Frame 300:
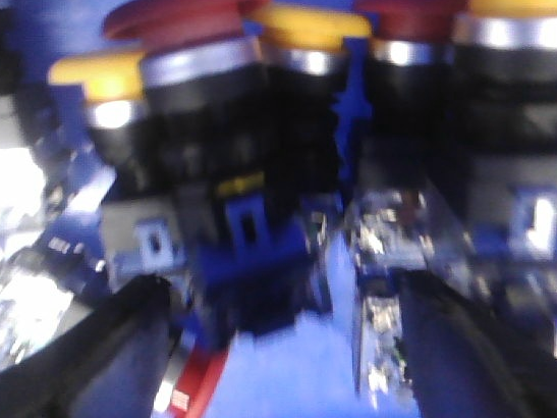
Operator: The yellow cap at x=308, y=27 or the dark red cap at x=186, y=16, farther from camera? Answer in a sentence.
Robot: Looking at the yellow cap at x=308, y=27 and the dark red cap at x=186, y=16, the one further back is the yellow cap.
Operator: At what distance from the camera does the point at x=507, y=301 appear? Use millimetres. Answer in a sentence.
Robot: Relative to the camera, the point at x=507, y=301 sits at a depth of 109 mm.
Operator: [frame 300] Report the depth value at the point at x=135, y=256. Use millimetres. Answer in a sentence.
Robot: The range from the camera to the point at x=135, y=256 is 134 mm.
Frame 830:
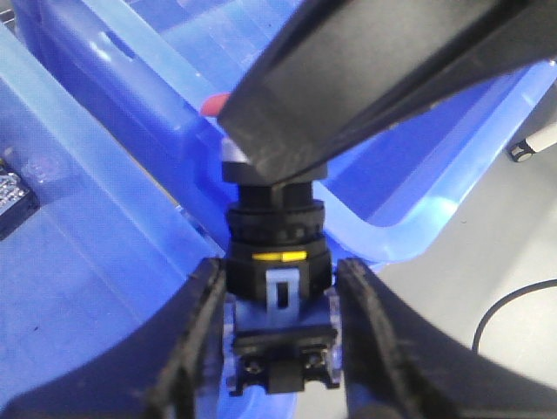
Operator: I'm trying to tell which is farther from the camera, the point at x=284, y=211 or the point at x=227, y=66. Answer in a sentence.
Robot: Measured from the camera, the farther of the point at x=284, y=211 and the point at x=227, y=66 is the point at x=227, y=66.
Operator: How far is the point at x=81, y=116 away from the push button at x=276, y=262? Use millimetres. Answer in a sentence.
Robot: The distance from the point at x=81, y=116 to the push button at x=276, y=262 is 125 mm.
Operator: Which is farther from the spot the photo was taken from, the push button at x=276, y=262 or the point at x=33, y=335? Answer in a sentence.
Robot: Between the push button at x=276, y=262 and the point at x=33, y=335, the one lying at greater depth is the point at x=33, y=335.
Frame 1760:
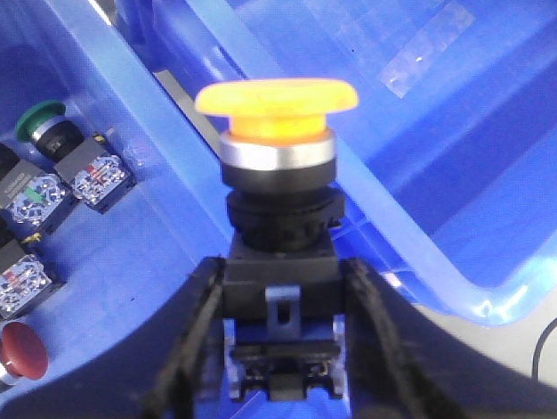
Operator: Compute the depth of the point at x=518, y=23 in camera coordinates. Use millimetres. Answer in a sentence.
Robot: The distance from the camera to the point at x=518, y=23 is 471 mm.
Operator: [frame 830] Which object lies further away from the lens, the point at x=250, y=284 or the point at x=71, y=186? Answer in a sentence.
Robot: Of the two, the point at x=250, y=284 and the point at x=71, y=186, the farther is the point at x=71, y=186.
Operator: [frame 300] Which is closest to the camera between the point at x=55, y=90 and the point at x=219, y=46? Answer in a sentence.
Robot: Of the point at x=55, y=90 and the point at x=219, y=46, the camera is closer to the point at x=219, y=46.
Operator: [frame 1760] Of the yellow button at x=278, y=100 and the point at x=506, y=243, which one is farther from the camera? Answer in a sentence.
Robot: Between the yellow button at x=278, y=100 and the point at x=506, y=243, the one that lies farther from the camera is the point at x=506, y=243.
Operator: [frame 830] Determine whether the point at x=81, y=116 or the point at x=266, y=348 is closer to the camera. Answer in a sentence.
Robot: The point at x=81, y=116 and the point at x=266, y=348 differ in depth, and the closer of them is the point at x=266, y=348.
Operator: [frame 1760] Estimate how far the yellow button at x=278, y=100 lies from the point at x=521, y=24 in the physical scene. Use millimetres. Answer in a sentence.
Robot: In the real scene, the point at x=521, y=24 and the yellow button at x=278, y=100 are separated by 492 mm, point to point.
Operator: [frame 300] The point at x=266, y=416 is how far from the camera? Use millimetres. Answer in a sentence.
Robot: In camera coordinates, the point at x=266, y=416 has a depth of 216 mm.
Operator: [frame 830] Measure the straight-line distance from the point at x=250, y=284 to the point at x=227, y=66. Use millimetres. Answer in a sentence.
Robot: distance from the point at x=250, y=284 to the point at x=227, y=66 is roughly 369 mm
